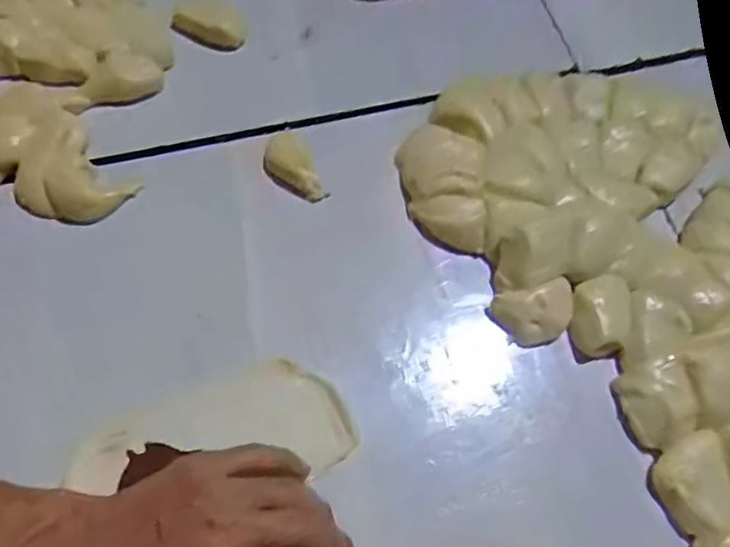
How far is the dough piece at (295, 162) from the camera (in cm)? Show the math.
Edges: (283, 130), (312, 203)
True span: about 5.4 cm
Span in the image = sqrt((312 - 283)^2 + (203 - 130)^2) = 79 px
Focal length: about 600 px
Depth = focal length * true span / span in the image = 600 * 5.4 / 79 = 41.0 cm
